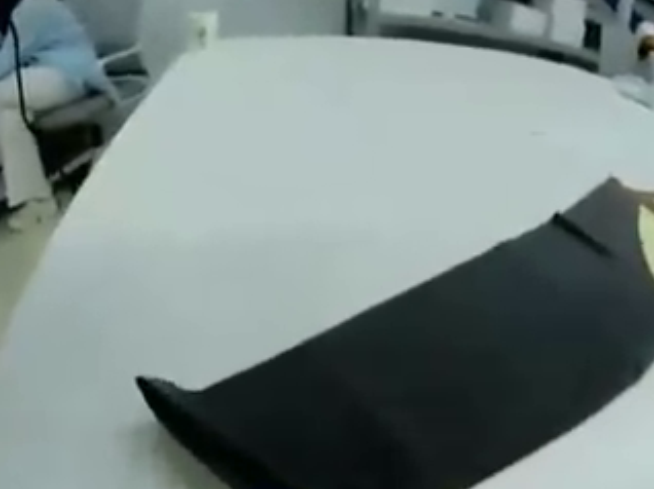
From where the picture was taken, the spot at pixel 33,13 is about 51 in away.
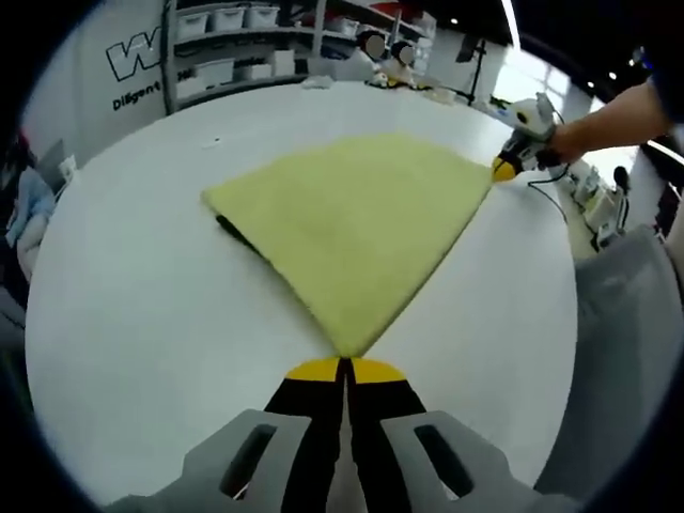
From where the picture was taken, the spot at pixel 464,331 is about 6 in away.
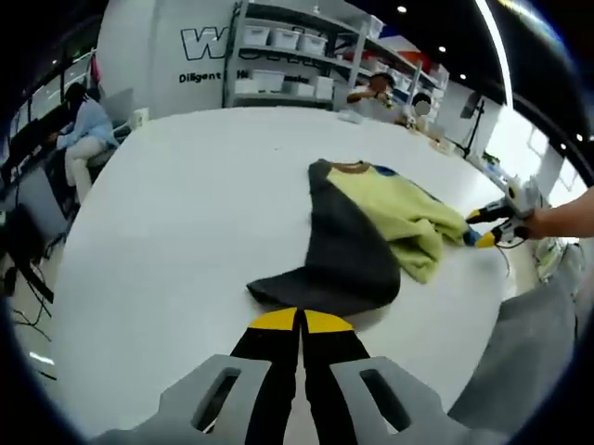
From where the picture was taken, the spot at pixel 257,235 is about 10 in away.
